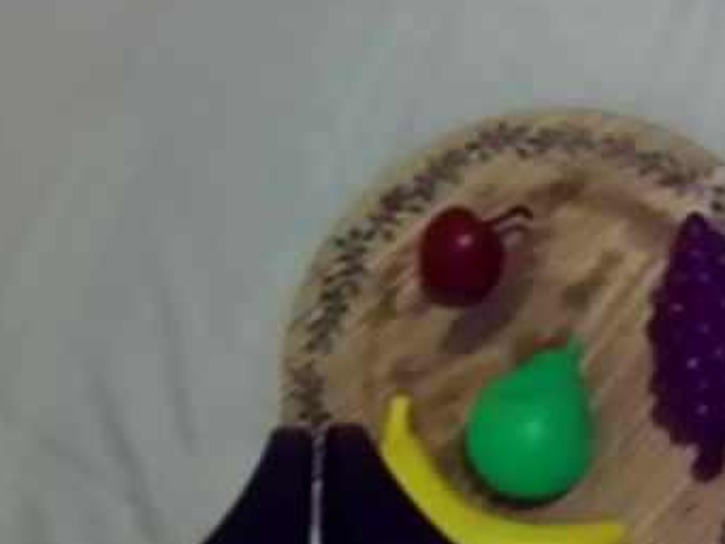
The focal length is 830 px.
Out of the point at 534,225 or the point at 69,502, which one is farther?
the point at 69,502

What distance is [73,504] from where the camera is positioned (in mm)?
540

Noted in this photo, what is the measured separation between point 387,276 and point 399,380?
6.5cm

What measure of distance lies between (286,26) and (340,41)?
4.7 centimetres

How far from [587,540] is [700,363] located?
0.110 m

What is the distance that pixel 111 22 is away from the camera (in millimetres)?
599

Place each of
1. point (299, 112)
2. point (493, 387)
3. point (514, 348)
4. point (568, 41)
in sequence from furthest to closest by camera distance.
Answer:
1. point (299, 112)
2. point (568, 41)
3. point (514, 348)
4. point (493, 387)

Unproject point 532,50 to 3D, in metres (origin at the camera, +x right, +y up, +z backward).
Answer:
(0.116, 0.150, -0.538)

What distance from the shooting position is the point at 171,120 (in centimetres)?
60.6

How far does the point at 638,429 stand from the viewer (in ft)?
1.474

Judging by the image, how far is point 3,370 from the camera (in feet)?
1.929

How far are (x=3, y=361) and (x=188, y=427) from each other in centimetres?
17.4

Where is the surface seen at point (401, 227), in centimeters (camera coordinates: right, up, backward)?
(2.5, 2.8, -51.7)

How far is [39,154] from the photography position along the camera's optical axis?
585 mm

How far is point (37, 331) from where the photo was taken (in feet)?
1.929

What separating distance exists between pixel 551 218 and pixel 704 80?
5.58 inches

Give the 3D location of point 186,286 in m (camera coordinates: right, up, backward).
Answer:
(-0.121, -0.010, -0.562)

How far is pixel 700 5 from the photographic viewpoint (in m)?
0.510

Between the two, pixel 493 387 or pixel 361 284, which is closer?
pixel 493 387

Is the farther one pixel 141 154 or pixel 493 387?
pixel 141 154

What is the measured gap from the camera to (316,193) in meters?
0.553

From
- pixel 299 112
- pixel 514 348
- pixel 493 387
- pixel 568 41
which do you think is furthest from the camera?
pixel 299 112

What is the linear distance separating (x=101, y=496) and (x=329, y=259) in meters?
0.228
